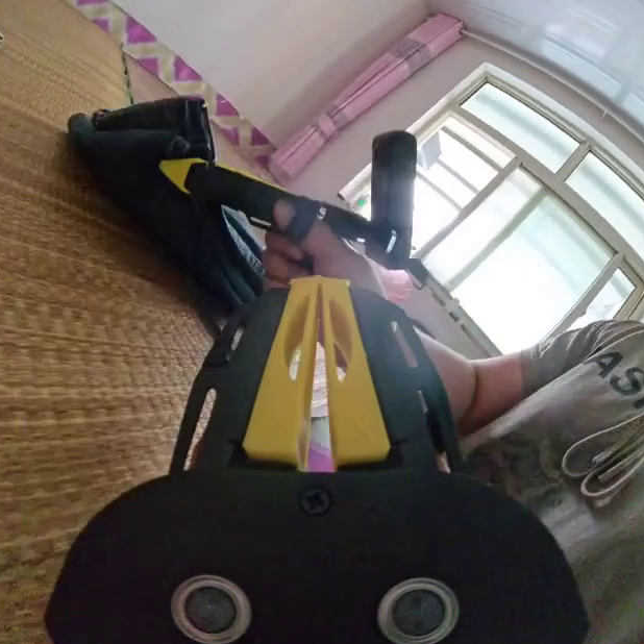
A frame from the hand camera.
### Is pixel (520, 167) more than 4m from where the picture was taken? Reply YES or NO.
NO.

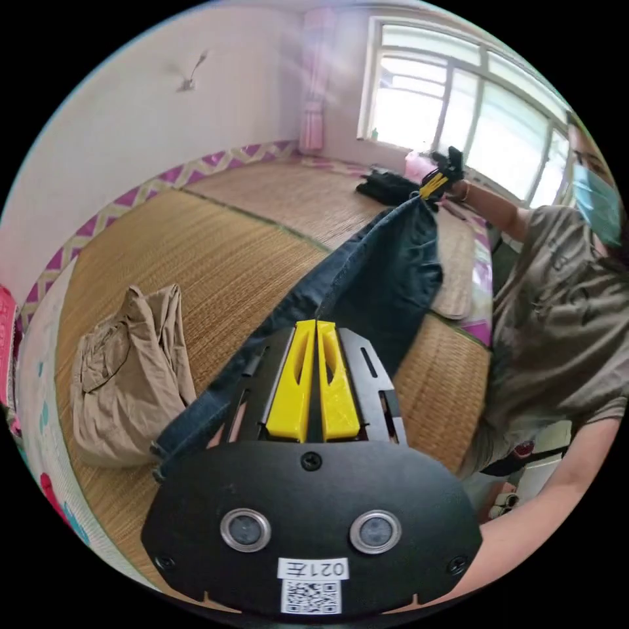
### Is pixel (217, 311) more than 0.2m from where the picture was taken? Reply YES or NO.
YES.

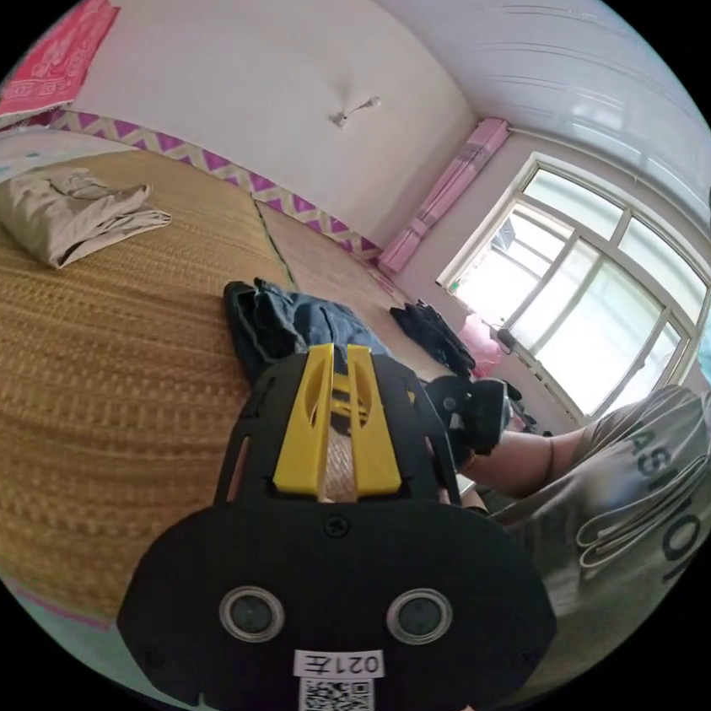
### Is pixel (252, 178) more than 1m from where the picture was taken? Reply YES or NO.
YES.

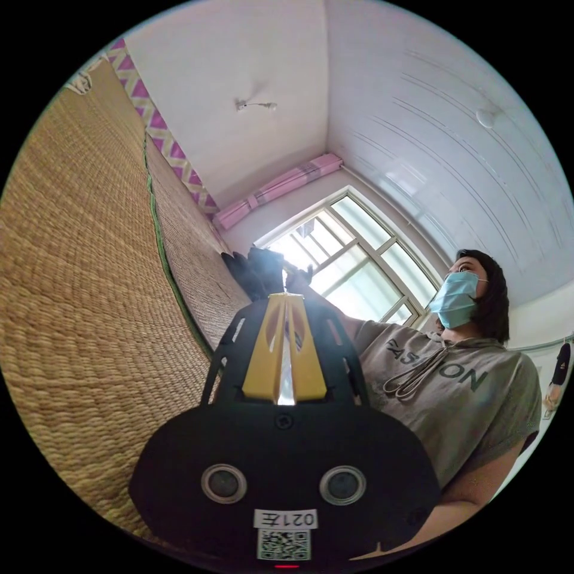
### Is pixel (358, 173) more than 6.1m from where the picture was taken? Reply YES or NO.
NO.

